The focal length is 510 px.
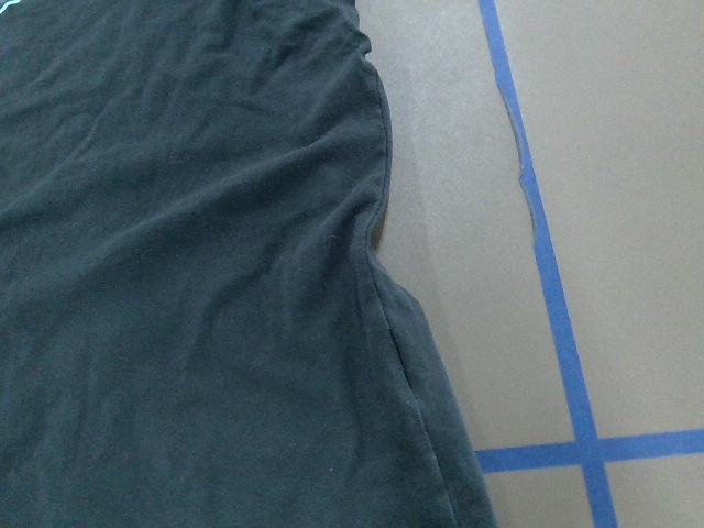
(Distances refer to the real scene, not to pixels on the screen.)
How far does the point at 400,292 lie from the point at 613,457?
11.9cm

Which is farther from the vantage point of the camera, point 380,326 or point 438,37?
point 438,37

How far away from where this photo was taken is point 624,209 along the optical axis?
26.5cm

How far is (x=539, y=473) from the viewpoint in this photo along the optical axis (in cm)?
22.6

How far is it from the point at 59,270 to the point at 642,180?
32.0 cm

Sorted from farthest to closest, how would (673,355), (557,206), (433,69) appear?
(433,69)
(557,206)
(673,355)

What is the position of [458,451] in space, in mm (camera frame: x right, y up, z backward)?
(46, -83, -223)

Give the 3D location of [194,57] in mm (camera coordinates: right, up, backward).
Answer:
(-102, 131, -326)

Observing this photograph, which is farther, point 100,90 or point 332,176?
point 100,90

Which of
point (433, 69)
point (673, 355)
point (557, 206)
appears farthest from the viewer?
point (433, 69)

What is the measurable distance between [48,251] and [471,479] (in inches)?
9.97

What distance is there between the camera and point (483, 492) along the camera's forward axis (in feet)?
0.718

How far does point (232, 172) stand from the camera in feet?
0.962

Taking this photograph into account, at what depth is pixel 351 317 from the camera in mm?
252

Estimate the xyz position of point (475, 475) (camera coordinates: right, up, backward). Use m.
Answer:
(0.053, -0.092, -0.220)

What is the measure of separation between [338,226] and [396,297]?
49 mm

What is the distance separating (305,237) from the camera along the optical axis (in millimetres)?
271

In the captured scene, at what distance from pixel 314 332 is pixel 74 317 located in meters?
0.131

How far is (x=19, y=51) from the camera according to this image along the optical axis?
344 mm

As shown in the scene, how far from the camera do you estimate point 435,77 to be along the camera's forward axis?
306 millimetres

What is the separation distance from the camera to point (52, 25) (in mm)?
350

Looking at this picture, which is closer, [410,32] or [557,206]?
[557,206]

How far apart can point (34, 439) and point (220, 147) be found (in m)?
0.181
